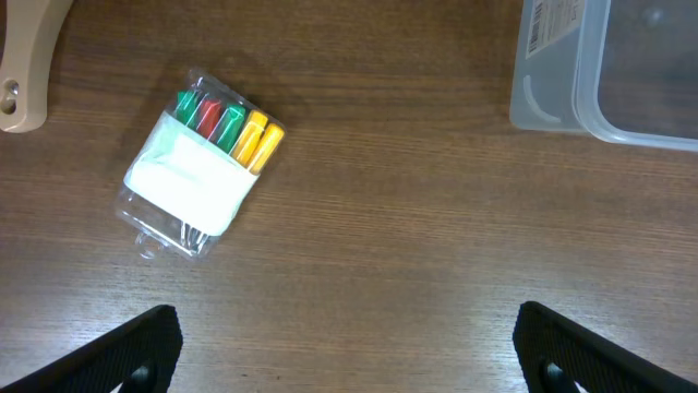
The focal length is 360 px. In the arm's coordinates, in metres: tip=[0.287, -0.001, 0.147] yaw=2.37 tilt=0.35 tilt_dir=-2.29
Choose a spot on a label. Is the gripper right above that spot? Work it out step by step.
Label: pixel (551, 25)
Going straight down, the gripper lands at: (352, 221)
Offset right in the picture: about 0.109 m
Offset up in the picture: about 0.119 m
Picture right, in the arm's axes = (cos(yaw), sin(yaw)) = (cos(2.37), sin(2.37)) = (-0.717, 0.697)
Picture up, in the arm's axes = (-sin(yaw), cos(yaw)) = (-0.697, -0.717)
Move = offset right * picture right + offset up * picture up = 0.109 * (-0.717, 0.697) + 0.119 * (-0.697, -0.717) = (-0.161, -0.009) m
Goal = tip + move = (0.287, -0.001) + (-0.161, -0.009) = (0.126, -0.010) m
Length of the move = sqrt((-0.161)^2 + (-0.009)^2) = 0.161 m
Lined up (within 0.02 m)? 0.161 >= 0.02, so no
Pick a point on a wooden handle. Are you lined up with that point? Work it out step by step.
Wooden handle: pixel (35, 15)
Going straight down, the gripper lands at: (352, 221)
Offset right in the picture: about -0.201 m
Offset up in the picture: about 0.132 m
Picture right, in the arm's axes = (cos(yaw), sin(yaw)) = (cos(2.37), sin(2.37)) = (-0.717, 0.697)
Picture up, in the arm's axes = (-sin(yaw), cos(yaw)) = (-0.697, -0.717)
Move = offset right * picture right + offset up * picture up = -0.201 * (-0.717, 0.697) + 0.132 * (-0.697, -0.717) = (0.052, -0.235) m
Goal = tip + move = (0.287, -0.001) + (0.052, -0.235) = (0.339, -0.236) m
Length of the move = sqrt(0.052^2 + (-0.235)^2) = 0.241 m
Lined up (within 0.02 m)? 0.241 >= 0.02, so no
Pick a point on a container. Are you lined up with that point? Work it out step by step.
Container: pixel (212, 143)
Going straight down, the gripper lands at: (352, 221)
Offset right in the picture: about -0.088 m
Offset up in the picture: about 0.053 m
Picture right, in the arm's axes = (cos(yaw), sin(yaw)) = (cos(2.37), sin(2.37)) = (-0.717, 0.697)
Picture up, in the arm's axes = (-sin(yaw), cos(yaw)) = (-0.697, -0.717)
Move = offset right * picture right + offset up * picture up = -0.088 * (-0.717, 0.697) + 0.053 * (-0.697, -0.717) = (0.026, -0.099) m
Goal = tip + move = (0.287, -0.001) + (0.026, -0.099) = (0.313, -0.100) m
Length of the move = sqrt(0.026^2 + (-0.099)^2) = 0.102 m
Lined up (within 0.02 m)? 0.102 >= 0.02, so no
